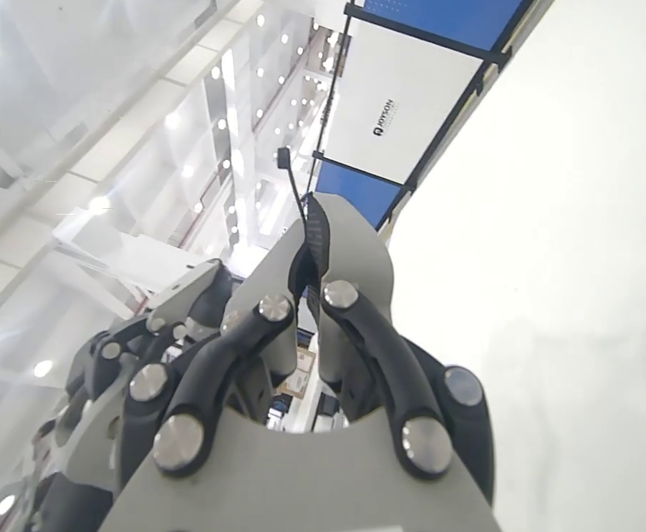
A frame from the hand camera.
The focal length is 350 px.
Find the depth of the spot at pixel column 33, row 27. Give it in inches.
About 179.8in
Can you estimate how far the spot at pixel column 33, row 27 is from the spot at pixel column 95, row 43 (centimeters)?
About 100.1cm
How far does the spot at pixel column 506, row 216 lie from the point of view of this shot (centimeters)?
About 27.1cm
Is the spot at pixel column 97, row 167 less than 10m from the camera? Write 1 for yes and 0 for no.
1
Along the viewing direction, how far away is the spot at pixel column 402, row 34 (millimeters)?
About 2029mm
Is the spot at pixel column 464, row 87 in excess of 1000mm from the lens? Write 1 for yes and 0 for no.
1
